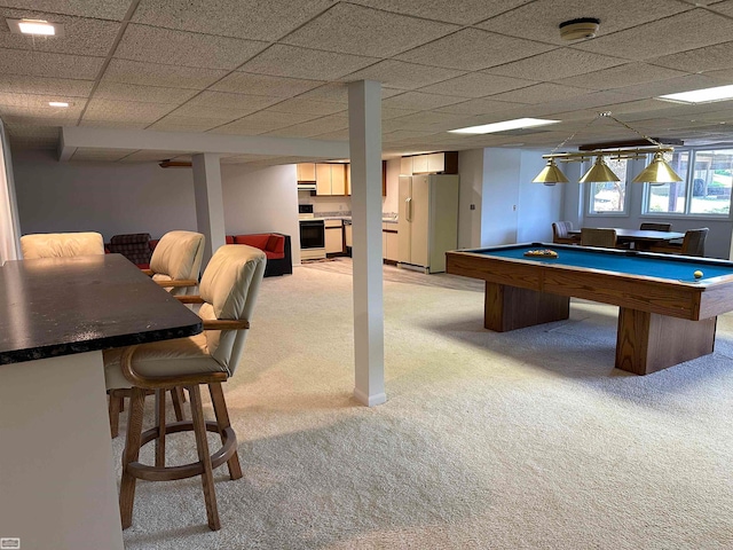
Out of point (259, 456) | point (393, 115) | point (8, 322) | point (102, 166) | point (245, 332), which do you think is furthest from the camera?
point (102, 166)

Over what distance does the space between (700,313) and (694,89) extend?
4.99 ft

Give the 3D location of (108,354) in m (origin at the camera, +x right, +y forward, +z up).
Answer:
(-0.99, 1.89, -0.31)

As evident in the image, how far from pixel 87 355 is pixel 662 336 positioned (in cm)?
397

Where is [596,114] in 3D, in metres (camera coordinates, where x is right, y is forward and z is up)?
(2.05, 4.41, 1.44)

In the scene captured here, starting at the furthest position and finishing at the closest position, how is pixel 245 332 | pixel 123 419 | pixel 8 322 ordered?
pixel 123 419 → pixel 245 332 → pixel 8 322

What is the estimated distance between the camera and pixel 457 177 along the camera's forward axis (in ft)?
27.1

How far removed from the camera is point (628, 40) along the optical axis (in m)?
2.24

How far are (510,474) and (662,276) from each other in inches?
88.0

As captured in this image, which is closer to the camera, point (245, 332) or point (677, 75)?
point (245, 332)

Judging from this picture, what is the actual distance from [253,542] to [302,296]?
15.8ft

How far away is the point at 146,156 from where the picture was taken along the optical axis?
6.43 m

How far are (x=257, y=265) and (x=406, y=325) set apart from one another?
328cm

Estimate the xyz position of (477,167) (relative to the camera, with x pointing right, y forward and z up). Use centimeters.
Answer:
(178, 795, 173)

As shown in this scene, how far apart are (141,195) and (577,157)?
22.0 ft

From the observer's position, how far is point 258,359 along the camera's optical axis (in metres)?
4.26

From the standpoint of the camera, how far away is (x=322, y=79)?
2887 millimetres

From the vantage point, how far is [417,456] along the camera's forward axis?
267cm

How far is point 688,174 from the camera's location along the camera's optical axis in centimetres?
892

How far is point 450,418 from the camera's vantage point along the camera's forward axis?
10.2 ft

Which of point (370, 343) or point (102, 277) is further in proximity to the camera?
point (370, 343)

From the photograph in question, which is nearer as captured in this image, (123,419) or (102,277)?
(102,277)

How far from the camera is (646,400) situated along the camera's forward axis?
11.0 ft
